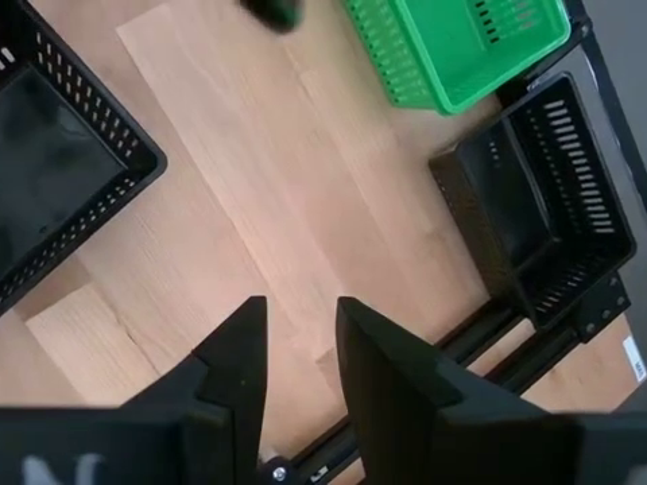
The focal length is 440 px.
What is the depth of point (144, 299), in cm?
28.1
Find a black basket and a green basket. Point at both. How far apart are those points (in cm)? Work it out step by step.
Black basket: pixel (523, 181), depth ≈ 36.2 cm
Green basket: pixel (448, 46), depth ≈ 33.1 cm
Gap across the image ≈ 12.5 cm
Depth gap = 36.2 - 33.1 = 3.1 cm
Straight-line distance = sqrt(gap across the image^2 + depth gap^2) = sqrt(12.5^2 + 3.1^2) = 12.9 cm
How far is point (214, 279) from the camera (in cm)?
29.6
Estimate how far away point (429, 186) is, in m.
0.343
